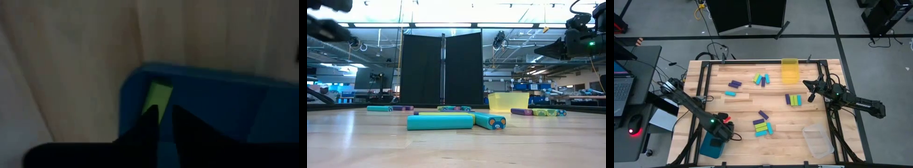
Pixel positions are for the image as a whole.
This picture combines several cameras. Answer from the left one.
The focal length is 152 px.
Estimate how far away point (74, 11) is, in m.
0.15
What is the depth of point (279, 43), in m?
0.18
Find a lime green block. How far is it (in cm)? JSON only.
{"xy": [159, 95], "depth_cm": 16.4}
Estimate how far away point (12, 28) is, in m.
0.15
